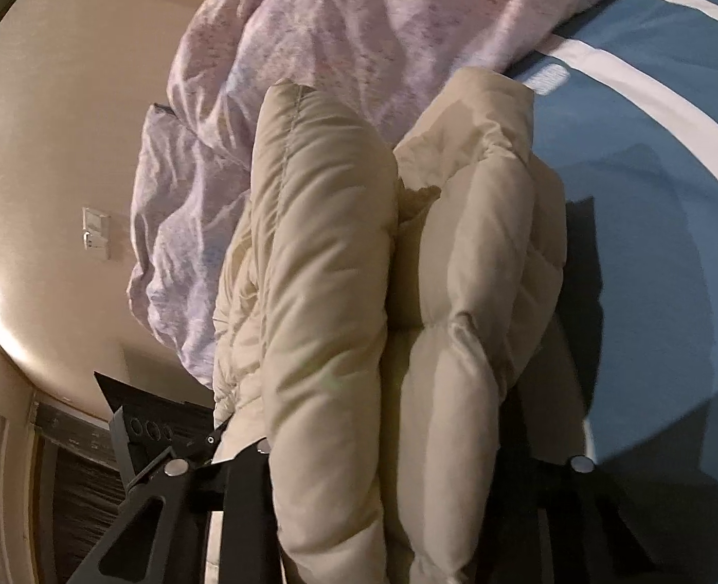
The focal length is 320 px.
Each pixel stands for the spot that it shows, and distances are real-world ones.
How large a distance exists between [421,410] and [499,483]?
3.0cm

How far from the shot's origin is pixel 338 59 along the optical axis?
8.93 inches

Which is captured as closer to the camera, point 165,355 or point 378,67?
point 378,67

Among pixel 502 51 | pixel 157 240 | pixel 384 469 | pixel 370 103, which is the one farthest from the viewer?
pixel 157 240

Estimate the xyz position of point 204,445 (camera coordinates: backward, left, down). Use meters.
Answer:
(-0.226, 0.136, 0.130)

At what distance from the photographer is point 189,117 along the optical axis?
0.334 meters

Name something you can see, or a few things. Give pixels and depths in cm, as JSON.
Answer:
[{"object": "lilac quilt", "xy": [358, 38], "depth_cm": 20.7}]

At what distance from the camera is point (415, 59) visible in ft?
0.709

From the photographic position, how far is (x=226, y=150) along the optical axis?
0.337m

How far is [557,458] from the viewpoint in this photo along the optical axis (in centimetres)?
9.3

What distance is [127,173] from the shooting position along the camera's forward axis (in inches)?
19.18

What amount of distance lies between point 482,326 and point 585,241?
10.2 cm

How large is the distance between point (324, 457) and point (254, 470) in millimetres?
29

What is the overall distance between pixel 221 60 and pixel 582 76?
0.349 metres

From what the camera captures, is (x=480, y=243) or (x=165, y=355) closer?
(x=480, y=243)

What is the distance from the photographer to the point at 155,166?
1.310 ft

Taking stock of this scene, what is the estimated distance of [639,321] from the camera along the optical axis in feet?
0.276

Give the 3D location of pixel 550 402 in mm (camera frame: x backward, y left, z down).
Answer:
(-107, -79, 45)
